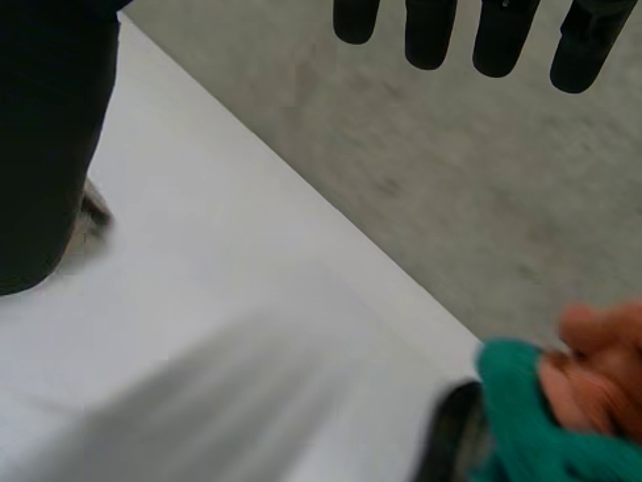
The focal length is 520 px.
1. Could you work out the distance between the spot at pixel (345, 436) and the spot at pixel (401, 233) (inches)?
Around 15.2 in.
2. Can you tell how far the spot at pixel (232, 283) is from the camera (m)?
Around 0.407 m.
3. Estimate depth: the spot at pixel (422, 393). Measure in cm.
Around 46.7 cm.
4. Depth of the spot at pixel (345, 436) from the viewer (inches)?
Around 13.9 in.
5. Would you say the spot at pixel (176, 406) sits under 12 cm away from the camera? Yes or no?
No.
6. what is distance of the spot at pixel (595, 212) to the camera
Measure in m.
Around 0.608 m.
